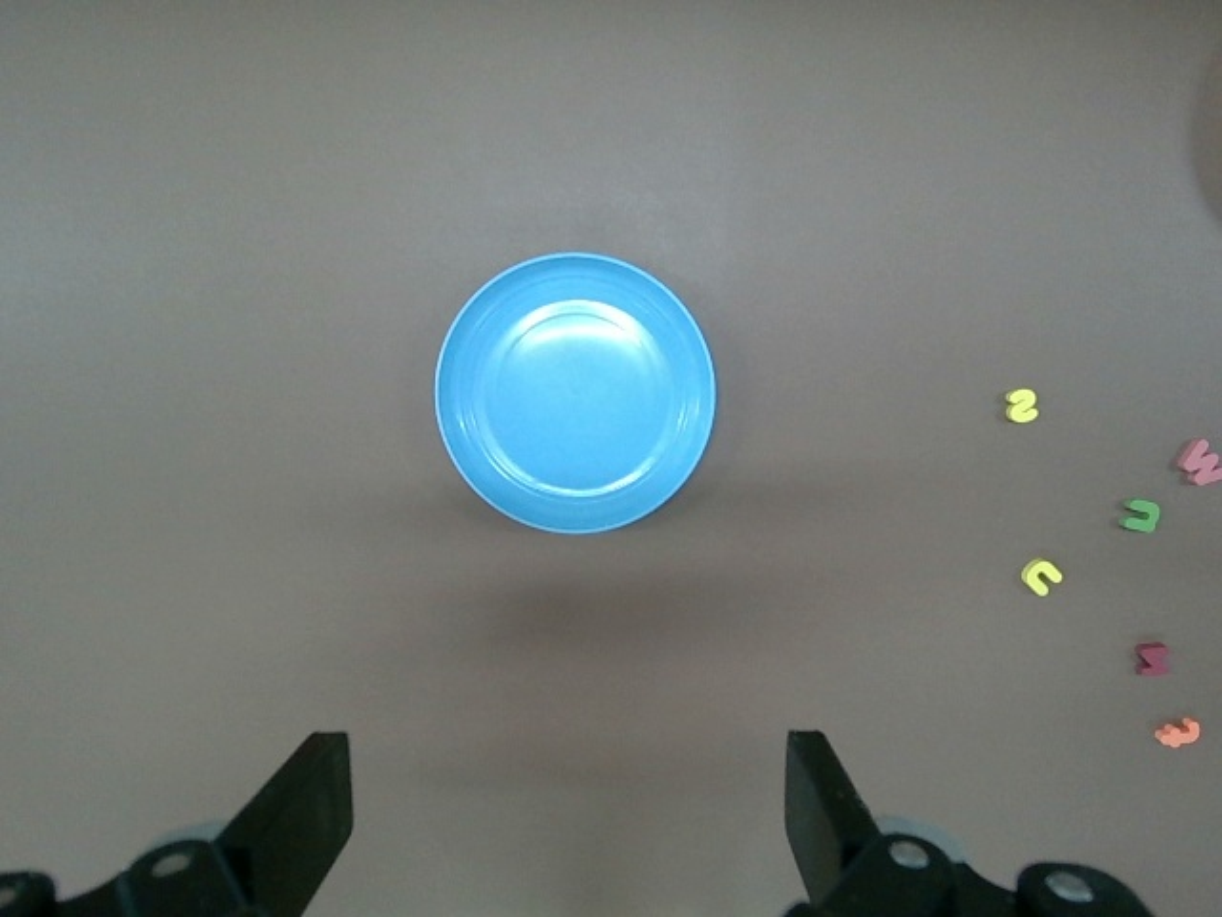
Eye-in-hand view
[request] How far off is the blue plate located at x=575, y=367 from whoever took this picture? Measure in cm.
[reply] Around 53.4cm.
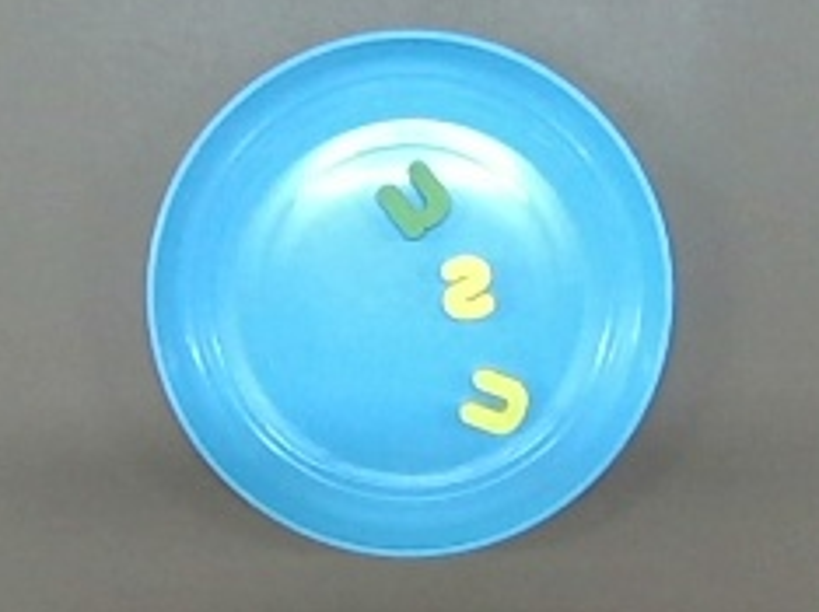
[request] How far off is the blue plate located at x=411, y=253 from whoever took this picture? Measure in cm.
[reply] Around 52.3cm.
